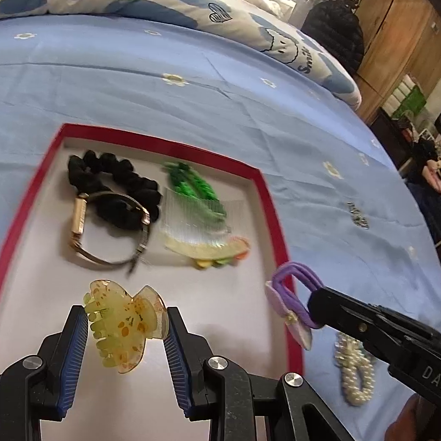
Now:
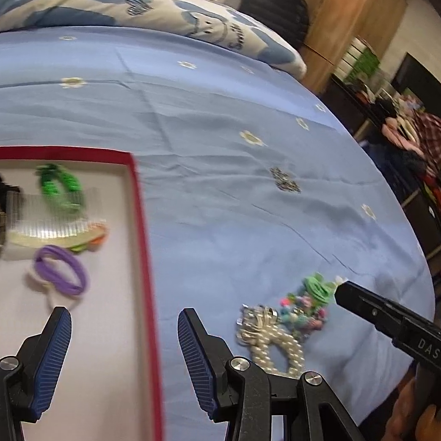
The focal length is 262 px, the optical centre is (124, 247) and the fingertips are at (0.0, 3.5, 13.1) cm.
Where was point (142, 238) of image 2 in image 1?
[283, 259]
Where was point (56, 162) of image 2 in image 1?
[185, 162]
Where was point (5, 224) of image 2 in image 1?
[150, 223]
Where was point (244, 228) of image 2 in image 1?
[334, 258]
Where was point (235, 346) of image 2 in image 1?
[332, 367]
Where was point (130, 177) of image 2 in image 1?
[258, 194]
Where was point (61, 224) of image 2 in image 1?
[205, 232]
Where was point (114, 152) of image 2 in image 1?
[244, 165]
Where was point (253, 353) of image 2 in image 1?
[344, 374]
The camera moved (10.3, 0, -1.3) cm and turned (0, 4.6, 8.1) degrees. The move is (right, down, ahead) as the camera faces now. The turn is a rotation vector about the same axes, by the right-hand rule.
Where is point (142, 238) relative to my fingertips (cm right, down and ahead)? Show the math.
In image 1: (283, 259)
Lens distortion: too large to triangulate
Depth ≈ 21.9 cm
Right of the camera = (x − centre x) × depth / focal length = (142 − 124) × 21.9 / 262 = 1.5 cm
Down from the camera = (y − centre y) × depth / focal length = (238 − 247) × 21.9 / 262 = -0.8 cm
Offset = (right, down, depth) − fingertips = (1.5, -0.8, 21.9) − (0.0, 3.5, 13.1) = (1.5, -4.3, 8.8) cm
Between the fingers? no
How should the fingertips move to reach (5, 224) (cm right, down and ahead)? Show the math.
In image 1: (150, 223)
Lens distortion: too large to triangulate
Depth ≈ 21.1 cm
Right of the camera ≈ -10.4 cm
Down from the camera ≈ -2.0 cm
Offset = (right, down, depth) − fingertips = (-10.4, -2.0, 21.1) − (0.0, 3.5, 13.1) = (-10.4, -5.5, 8.0) cm
Between the fingers? no
